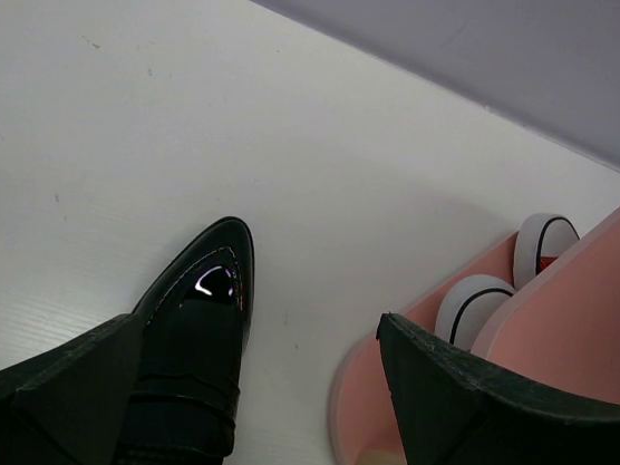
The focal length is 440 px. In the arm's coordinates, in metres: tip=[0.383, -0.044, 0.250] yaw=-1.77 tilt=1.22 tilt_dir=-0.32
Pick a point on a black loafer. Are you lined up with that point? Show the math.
Black loafer: at (175, 445)
Spot straight below the gripper: (195, 366)
Error right in the picture ≈ -0.011 m
Error up in the picture ≈ -0.048 m
Picture right, in the arm's axes = (cos(yaw), sin(yaw)) = (cos(-1.77), sin(-1.77)) = (-0.198, -0.980)
Picture up, in the arm's axes = (-sin(yaw), cos(yaw)) = (0.980, -0.198)
Move = error right × picture right + error up × picture up = -0.011 × (-0.198, -0.980) + (-0.048) × (0.980, -0.198) = (-0.045, 0.020) m
New position = tip + move = (0.383, -0.044) + (-0.045, 0.020) = (0.338, -0.024) m
Distance to move = √((-0.045)² + 0.020²) = 0.049 m
Lined up (within 0.02 m)? 0.049 ≥ 0.02, so no
